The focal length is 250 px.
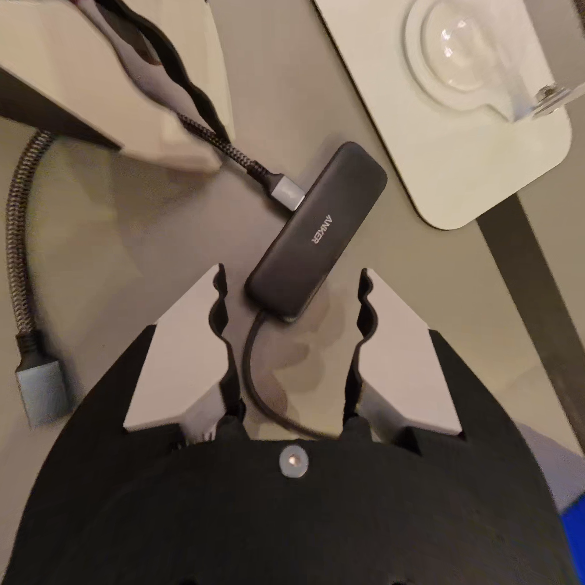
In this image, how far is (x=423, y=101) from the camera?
176mm

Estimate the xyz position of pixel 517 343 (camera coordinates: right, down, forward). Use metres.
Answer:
(0.183, 0.042, 0.200)

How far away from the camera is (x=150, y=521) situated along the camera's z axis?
4.2 centimetres

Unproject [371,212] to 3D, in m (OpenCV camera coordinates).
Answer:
(0.056, -0.056, 0.173)

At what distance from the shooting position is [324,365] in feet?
0.544

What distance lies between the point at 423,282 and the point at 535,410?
15.0 centimetres

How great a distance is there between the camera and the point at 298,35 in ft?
0.527

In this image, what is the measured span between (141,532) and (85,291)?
0.449ft

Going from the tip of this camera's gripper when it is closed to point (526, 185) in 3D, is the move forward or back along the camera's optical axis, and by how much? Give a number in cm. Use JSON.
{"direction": "forward", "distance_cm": 4.9}

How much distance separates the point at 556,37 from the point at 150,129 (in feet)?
1.101

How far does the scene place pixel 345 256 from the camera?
0.169 metres

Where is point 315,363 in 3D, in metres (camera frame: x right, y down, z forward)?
(0.015, 0.048, 0.164)

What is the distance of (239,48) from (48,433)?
0.817 feet

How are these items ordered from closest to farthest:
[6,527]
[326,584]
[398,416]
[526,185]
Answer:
[326,584] < [398,416] < [6,527] < [526,185]

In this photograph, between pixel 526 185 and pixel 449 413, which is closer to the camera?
pixel 449 413

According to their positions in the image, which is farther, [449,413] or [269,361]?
[269,361]

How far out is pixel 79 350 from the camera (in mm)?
135

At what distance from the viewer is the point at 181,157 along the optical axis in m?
0.121

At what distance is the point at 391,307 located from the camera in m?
0.100

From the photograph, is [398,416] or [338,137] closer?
[398,416]

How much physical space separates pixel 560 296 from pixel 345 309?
0.197 meters

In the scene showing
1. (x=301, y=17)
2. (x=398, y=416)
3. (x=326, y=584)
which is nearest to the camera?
(x=326, y=584)

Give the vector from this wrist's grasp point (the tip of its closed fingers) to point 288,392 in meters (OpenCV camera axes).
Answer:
(-0.003, 0.080, 0.008)

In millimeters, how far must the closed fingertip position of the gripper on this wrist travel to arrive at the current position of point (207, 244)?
54

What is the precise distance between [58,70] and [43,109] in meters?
0.013

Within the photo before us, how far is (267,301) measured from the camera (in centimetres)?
14.5

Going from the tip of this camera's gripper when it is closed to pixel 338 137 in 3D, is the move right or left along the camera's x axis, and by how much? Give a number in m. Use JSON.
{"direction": "right", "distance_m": 0.031}
